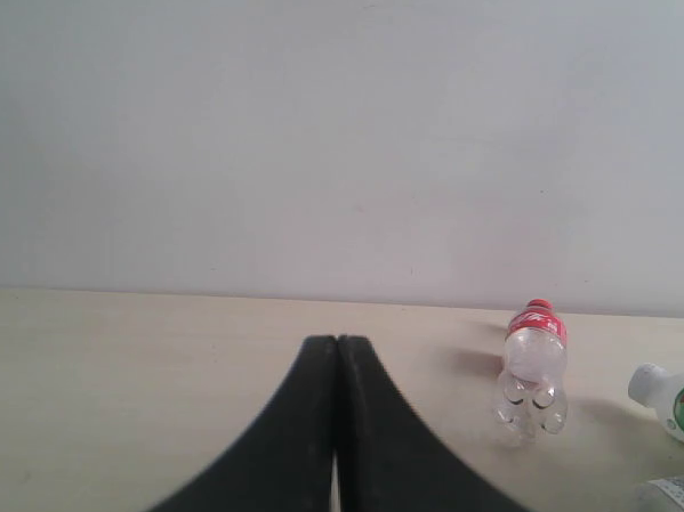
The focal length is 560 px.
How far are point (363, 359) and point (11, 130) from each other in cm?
67.0

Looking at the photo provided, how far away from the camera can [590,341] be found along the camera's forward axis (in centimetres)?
70.4

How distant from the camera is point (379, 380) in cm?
9.7

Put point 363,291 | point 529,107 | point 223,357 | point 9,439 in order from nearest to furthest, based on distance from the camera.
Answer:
point 9,439
point 223,357
point 529,107
point 363,291

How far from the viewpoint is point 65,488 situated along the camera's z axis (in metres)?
0.399

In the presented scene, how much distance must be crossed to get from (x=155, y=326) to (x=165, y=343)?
1.57 inches

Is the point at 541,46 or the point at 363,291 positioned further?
the point at 363,291

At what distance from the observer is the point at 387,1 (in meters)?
0.608

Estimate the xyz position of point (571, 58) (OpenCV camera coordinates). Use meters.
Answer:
(0.266, -0.229, 0.650)

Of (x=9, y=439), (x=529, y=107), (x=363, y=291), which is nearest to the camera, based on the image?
(x=9, y=439)

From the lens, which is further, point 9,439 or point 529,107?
point 529,107

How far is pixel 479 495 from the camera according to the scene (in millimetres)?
66

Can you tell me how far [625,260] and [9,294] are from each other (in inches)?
30.50

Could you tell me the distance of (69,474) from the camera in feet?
1.350

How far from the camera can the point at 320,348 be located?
0.109 metres

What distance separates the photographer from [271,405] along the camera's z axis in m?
0.088

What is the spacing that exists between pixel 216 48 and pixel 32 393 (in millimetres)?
391

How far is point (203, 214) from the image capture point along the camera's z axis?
69.0 centimetres

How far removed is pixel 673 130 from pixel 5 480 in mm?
770

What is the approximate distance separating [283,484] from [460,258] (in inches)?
27.38

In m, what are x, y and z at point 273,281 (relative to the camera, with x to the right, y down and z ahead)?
(-0.089, 0.033, 0.733)

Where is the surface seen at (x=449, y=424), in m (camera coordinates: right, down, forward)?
(0.096, 0.150, 0.514)
